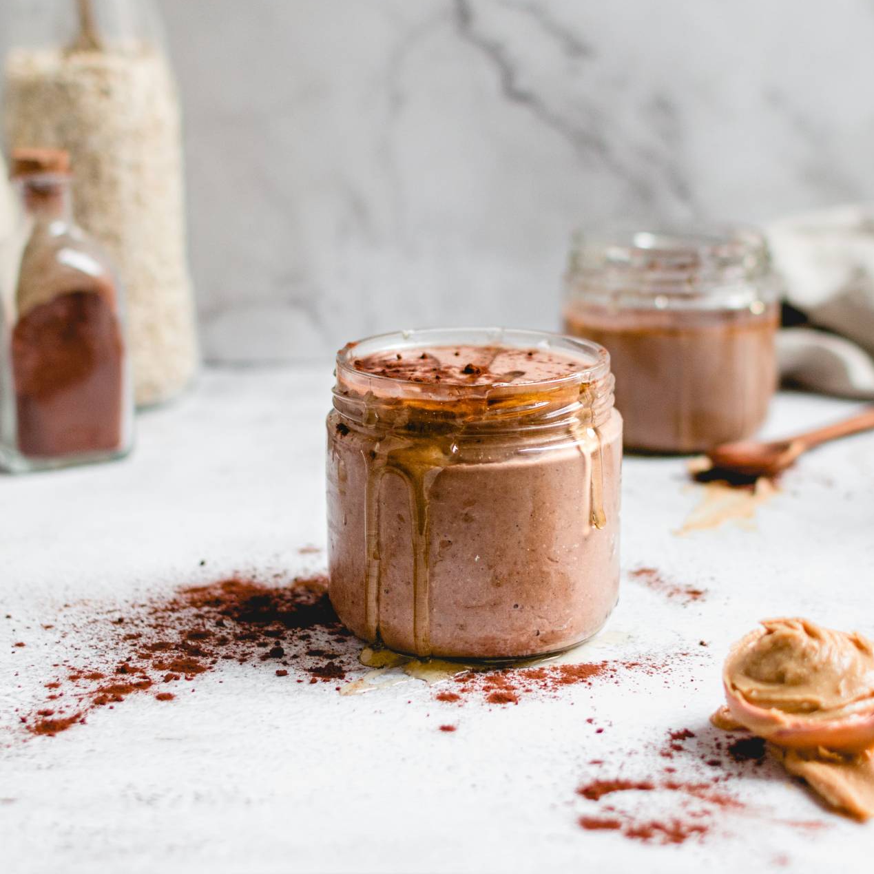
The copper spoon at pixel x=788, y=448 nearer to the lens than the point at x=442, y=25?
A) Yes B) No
A)

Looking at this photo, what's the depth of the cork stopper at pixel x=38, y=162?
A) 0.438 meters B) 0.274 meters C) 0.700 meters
C)

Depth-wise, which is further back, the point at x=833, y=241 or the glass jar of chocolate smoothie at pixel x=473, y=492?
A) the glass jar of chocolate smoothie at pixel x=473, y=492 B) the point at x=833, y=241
B)

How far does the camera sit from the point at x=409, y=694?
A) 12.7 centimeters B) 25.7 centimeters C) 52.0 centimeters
C)

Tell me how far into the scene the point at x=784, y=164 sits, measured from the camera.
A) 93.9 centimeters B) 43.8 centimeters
A)

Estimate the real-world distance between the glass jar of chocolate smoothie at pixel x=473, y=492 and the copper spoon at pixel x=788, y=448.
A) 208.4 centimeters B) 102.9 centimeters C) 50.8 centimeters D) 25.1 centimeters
D)

